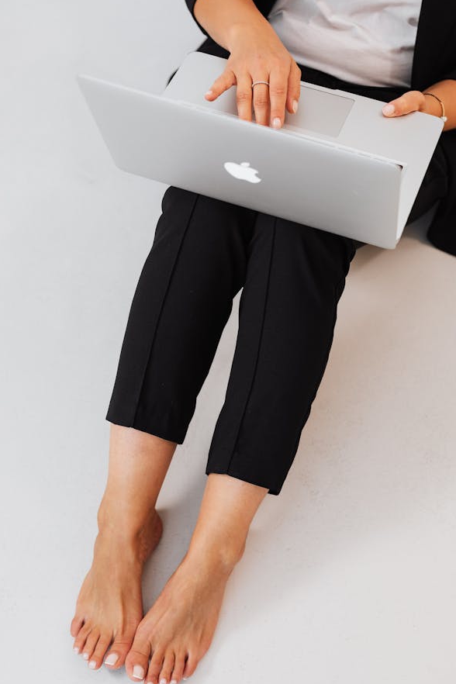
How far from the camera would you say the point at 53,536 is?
1.19 metres

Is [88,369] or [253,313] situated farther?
[88,369]

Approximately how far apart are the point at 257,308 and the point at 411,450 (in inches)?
15.7

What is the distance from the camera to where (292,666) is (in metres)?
1.09

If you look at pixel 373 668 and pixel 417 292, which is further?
pixel 417 292

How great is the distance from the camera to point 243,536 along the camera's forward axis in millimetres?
1089

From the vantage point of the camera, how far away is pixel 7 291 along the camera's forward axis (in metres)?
1.45

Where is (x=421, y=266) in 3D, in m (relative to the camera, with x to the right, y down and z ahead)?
(0.37, -0.15, 1.47)

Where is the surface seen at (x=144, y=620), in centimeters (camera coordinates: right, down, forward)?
(-12, 39, 107)

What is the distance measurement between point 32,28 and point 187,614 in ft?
4.87

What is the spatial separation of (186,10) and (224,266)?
1087 millimetres

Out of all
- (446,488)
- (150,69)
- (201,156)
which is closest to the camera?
(201,156)

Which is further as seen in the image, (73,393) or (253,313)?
(73,393)

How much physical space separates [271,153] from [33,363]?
672 mm

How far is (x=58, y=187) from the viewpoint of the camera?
1598 mm

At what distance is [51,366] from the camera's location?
1361 mm

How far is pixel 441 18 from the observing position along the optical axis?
1146 mm

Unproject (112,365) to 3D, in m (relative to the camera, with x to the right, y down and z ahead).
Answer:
(-0.21, 0.04, 1.36)

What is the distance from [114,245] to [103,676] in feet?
2.61

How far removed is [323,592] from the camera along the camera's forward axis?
3.76 ft

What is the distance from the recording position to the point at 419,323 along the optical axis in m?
1.40

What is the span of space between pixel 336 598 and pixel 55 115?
3.92ft

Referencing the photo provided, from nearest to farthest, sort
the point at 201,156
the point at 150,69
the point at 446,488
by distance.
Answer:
the point at 201,156 < the point at 446,488 < the point at 150,69
